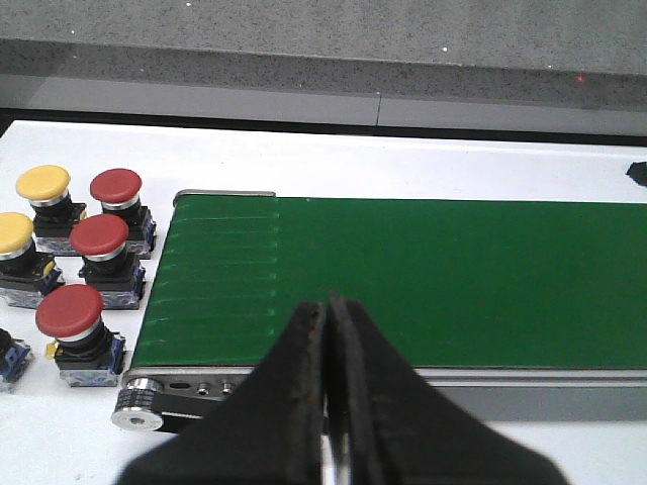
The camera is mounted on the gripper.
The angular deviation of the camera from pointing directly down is 43 deg.
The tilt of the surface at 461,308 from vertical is 89 deg.
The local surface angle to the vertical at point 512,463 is 46 deg.
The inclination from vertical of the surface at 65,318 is 89 deg.
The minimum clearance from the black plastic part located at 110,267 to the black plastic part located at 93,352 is 5 centimetres.
